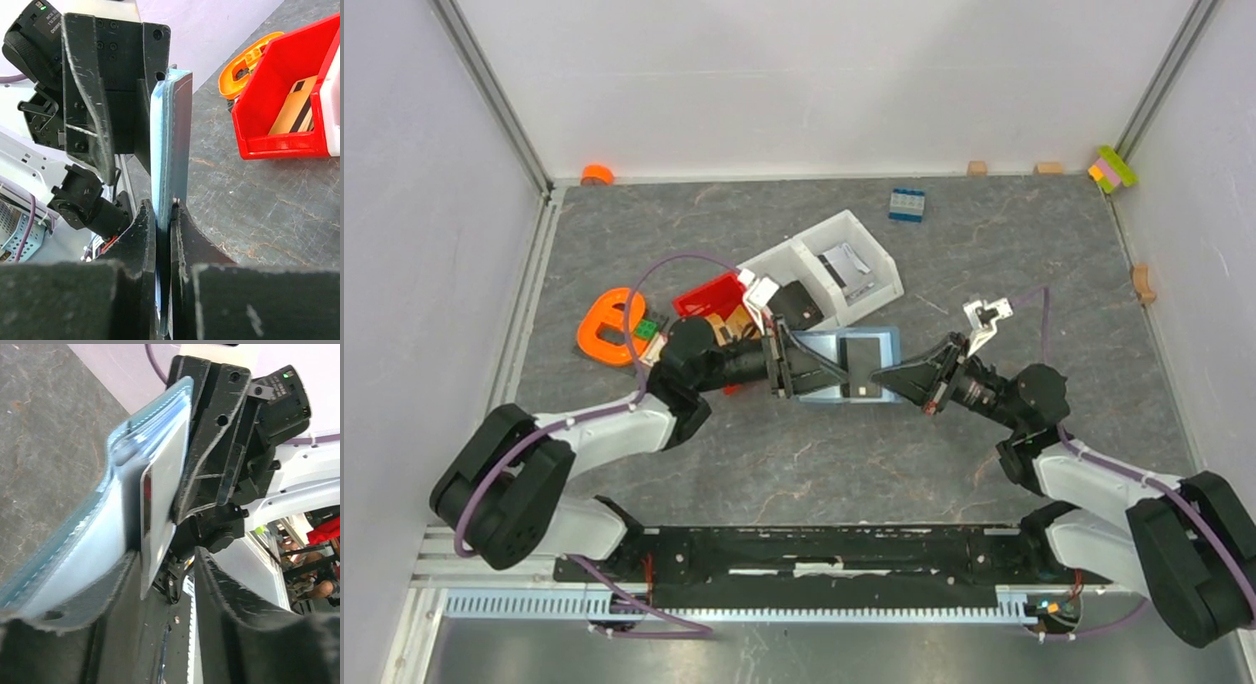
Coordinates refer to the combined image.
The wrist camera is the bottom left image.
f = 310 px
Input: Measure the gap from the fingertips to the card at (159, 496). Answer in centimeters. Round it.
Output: 3 cm
